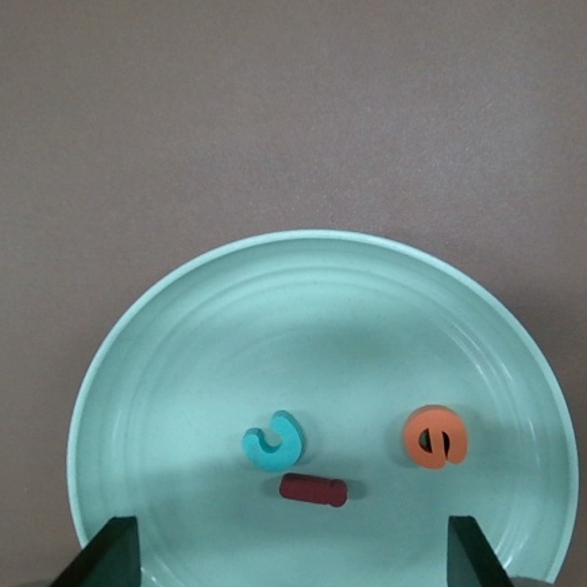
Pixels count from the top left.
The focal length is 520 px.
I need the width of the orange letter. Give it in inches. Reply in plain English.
1.0 inches or so.
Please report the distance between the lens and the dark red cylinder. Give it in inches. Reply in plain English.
I'd estimate 8.5 inches.
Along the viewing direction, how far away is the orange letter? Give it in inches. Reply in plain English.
It's about 8.3 inches away.
